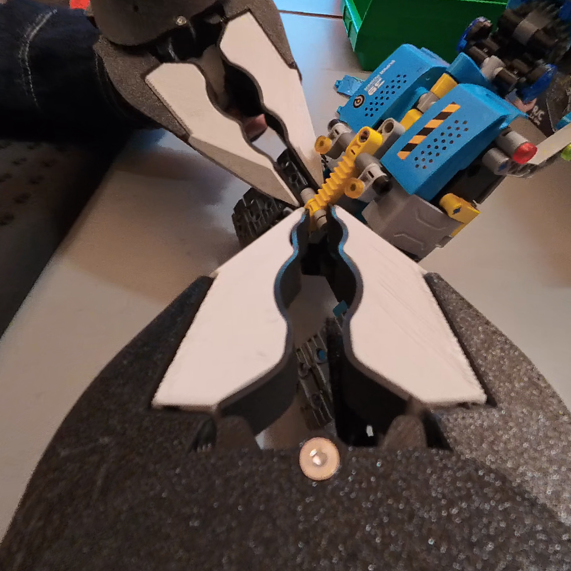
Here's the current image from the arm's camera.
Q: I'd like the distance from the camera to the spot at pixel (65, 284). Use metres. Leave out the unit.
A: 0.247
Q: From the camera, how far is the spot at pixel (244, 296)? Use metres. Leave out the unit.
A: 0.090
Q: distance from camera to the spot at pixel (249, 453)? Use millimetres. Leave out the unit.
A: 57
